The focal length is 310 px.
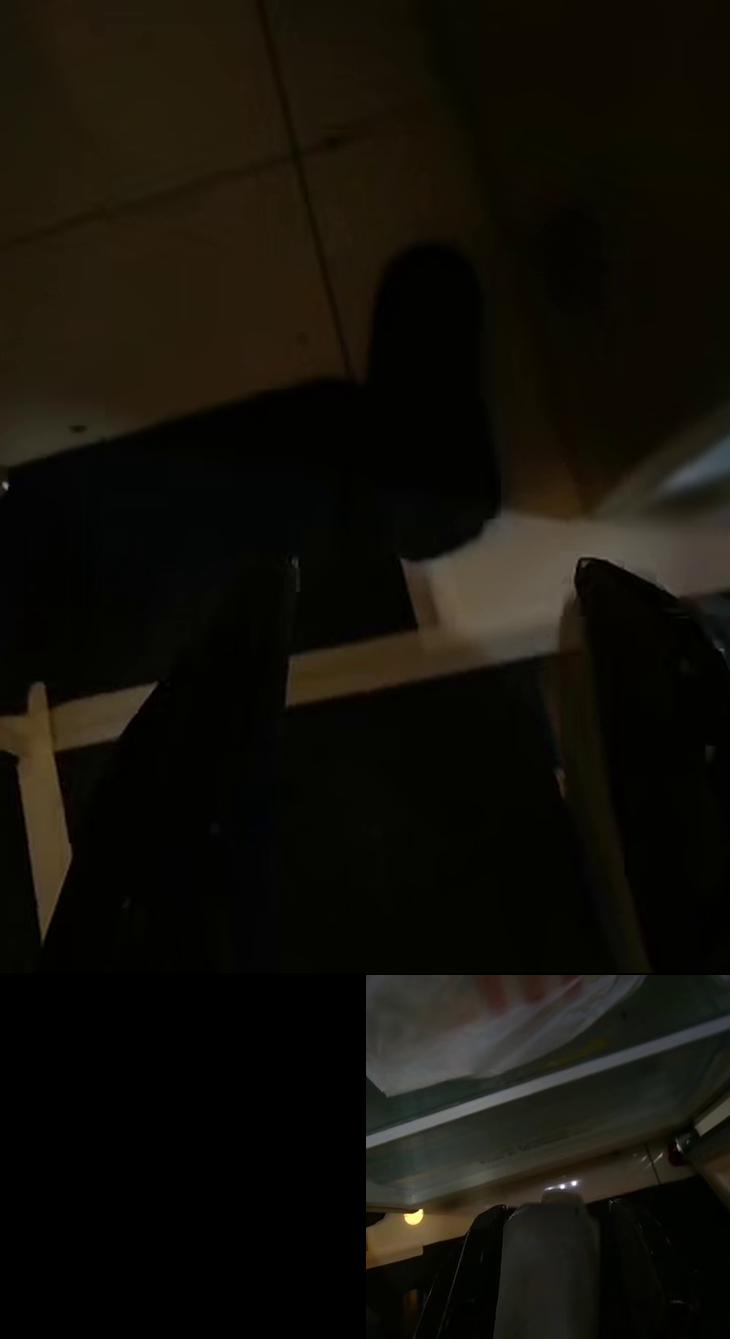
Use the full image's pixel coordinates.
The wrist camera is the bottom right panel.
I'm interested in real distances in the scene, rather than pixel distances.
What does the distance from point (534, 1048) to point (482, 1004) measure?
1.94 inches

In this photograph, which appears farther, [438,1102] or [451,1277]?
[438,1102]

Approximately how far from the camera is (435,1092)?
0.805 feet

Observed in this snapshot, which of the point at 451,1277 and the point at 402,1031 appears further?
the point at 402,1031

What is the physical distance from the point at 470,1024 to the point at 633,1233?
0.180m

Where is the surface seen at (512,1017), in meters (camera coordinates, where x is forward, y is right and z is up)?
(0.205, -0.025, 0.095)

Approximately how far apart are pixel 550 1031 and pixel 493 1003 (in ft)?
0.149

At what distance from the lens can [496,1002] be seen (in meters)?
0.195

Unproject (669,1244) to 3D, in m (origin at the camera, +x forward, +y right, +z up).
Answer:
(0.076, 0.030, -0.021)

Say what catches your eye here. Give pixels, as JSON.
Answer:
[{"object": "pale upright container", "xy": [551, 1271]}]

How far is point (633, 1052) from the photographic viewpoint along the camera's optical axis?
0.759 ft

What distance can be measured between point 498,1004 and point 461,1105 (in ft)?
0.263

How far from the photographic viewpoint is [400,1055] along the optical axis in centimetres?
21.1

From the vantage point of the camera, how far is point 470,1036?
0.209m

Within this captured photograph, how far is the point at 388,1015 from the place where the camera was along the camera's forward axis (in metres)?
0.188

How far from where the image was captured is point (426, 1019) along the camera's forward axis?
19.4 cm

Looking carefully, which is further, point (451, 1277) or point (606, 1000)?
point (606, 1000)

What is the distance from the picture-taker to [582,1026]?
0.731 ft
